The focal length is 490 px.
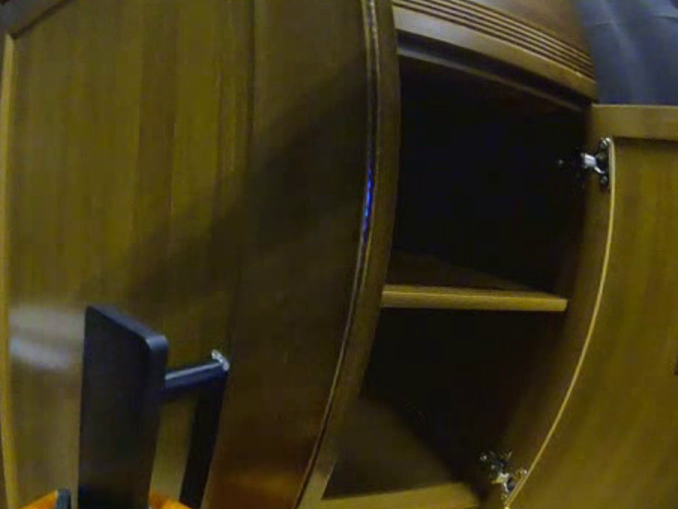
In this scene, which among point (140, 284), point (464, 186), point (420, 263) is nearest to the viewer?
point (140, 284)

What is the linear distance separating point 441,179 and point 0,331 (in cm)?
61.1

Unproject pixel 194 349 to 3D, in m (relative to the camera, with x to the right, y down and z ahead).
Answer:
(-0.048, 0.036, 0.153)

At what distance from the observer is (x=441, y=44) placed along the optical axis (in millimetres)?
354

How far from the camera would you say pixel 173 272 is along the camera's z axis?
158 millimetres

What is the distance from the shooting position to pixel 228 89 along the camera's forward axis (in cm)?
14.2

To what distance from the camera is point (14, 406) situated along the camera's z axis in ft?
0.840

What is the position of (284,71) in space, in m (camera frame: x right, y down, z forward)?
(-0.011, -0.060, 0.133)

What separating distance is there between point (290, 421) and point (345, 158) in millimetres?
85

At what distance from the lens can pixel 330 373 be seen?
131 mm

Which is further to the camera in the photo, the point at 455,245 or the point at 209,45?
the point at 455,245

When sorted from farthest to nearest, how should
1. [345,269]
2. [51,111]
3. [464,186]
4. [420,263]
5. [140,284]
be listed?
[464,186] → [420,263] → [51,111] → [140,284] → [345,269]

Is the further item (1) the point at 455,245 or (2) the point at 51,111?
(1) the point at 455,245

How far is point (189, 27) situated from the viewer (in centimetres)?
14.8

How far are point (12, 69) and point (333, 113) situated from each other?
0.235 m

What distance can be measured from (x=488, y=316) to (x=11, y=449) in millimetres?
559

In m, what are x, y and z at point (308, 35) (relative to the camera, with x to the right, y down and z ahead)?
(-0.002, -0.070, 0.127)

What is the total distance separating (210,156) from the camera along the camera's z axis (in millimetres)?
147

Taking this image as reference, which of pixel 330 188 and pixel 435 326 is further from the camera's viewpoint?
pixel 435 326

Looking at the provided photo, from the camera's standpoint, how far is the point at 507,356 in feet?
1.805

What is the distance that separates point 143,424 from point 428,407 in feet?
2.187

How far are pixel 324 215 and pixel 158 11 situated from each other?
4.43 inches

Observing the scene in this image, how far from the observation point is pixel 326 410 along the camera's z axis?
0.427ft
